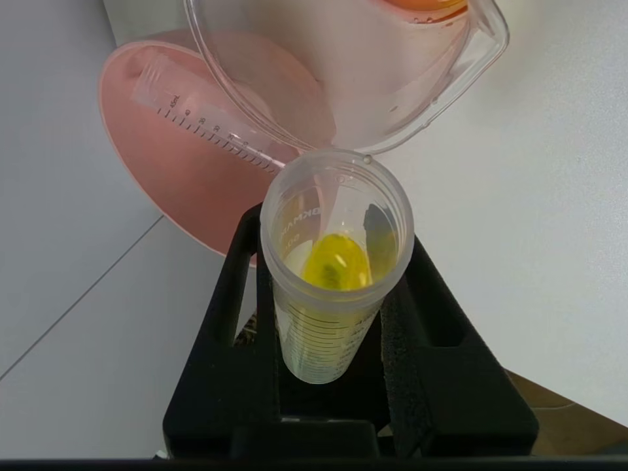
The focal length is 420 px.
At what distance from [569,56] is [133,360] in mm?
516

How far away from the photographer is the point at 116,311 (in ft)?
1.434

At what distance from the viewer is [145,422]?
0.605 m

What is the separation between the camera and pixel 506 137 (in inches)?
8.73

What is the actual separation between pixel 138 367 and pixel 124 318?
0.100 meters

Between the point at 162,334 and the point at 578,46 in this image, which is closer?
the point at 578,46

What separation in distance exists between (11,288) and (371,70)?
11.91 inches

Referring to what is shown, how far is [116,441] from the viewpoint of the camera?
21.37 inches

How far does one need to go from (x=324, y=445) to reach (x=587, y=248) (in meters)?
0.239

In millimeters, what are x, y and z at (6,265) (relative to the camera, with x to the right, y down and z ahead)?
(-227, 23, 295)

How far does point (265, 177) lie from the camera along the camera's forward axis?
0.987 ft

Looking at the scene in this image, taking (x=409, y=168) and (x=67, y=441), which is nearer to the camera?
(x=409, y=168)

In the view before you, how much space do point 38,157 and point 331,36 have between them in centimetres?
21.8

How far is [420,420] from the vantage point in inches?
2.79

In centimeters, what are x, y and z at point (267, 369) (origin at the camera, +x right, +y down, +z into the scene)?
(-0.8, 2.4, 7.5)

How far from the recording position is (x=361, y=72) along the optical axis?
23.3 centimetres

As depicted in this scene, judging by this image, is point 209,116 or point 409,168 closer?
point 209,116

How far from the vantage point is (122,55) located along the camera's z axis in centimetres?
19.6

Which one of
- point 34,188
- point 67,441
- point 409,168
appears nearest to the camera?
point 409,168

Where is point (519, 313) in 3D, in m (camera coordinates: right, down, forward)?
(0.146, 0.056, 0.309)

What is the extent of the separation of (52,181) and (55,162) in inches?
0.61

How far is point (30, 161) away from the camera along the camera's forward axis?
0.917 ft

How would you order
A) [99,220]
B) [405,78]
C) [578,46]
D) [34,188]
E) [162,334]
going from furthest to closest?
[162,334] → [99,220] → [34,188] → [405,78] → [578,46]
